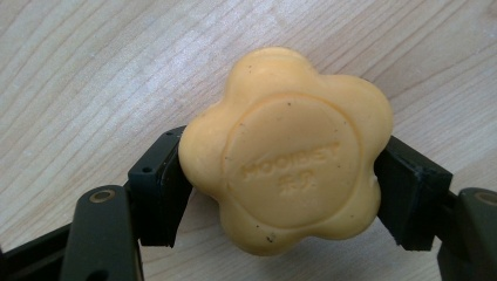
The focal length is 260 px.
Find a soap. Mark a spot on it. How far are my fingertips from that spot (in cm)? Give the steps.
Where the fingertips would meet: at (271, 145), depth ≈ 11.2 cm
Soap: at (281, 146), depth ≈ 6.0 cm
Ahead = object depth − fingertip depth = 6.0 − 11.2 = -5.2 cm
Right of the fingertips ≈ -0.2 cm
Down from the fingertips ≈ 0.0 cm
Total distance = √(ahead² + right² + down²) = √((-5.2)² + (-0.2)² + 0.0²) = 5.2 cm
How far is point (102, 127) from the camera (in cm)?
10.3
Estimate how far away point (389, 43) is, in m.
0.09
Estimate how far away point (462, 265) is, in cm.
5.9
